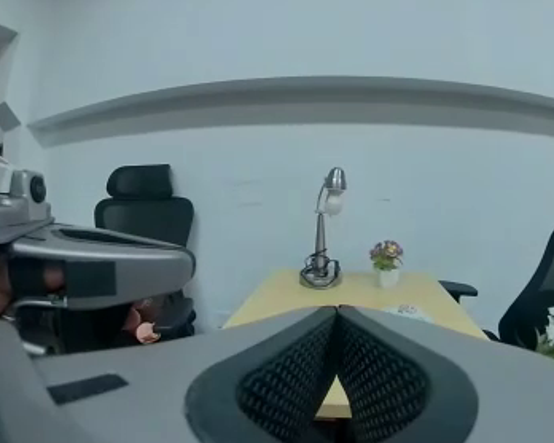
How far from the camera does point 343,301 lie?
2.208 ft

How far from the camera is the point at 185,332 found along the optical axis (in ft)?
3.00

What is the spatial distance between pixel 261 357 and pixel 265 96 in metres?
1.15

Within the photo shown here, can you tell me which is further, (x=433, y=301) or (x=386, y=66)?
(x=386, y=66)

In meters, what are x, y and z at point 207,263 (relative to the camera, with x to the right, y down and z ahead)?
(-0.349, 0.213, 1.236)

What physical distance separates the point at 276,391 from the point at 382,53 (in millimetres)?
1067

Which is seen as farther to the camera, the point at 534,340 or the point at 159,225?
the point at 159,225

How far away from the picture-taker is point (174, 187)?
121.2cm

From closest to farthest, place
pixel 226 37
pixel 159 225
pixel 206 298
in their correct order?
pixel 226 37 → pixel 159 225 → pixel 206 298

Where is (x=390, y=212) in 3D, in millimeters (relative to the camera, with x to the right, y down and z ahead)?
(506, -31, 994)

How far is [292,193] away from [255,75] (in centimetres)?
52.9

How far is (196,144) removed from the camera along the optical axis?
3.773 ft

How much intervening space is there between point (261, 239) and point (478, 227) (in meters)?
1.06

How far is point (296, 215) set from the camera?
1094 mm

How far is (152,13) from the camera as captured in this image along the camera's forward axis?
0.93m

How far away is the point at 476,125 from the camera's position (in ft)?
2.70

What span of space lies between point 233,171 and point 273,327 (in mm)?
1091

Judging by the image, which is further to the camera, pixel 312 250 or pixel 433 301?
pixel 312 250

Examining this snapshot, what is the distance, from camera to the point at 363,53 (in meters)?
0.77

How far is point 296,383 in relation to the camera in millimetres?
81

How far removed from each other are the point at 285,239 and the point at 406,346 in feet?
3.47

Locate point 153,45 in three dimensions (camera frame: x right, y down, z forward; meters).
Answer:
(-0.640, -0.803, 0.958)

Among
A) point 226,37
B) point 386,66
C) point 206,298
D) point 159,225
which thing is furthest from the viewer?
point 206,298
